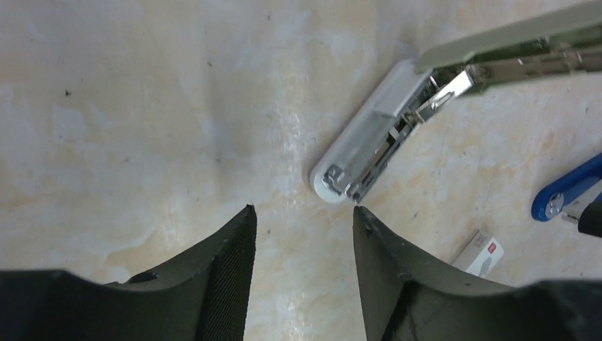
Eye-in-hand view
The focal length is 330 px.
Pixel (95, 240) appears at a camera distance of 17.0 cm.
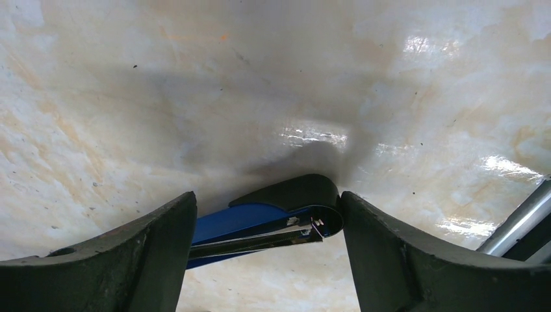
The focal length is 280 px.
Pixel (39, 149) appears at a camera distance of 17.1 cm.
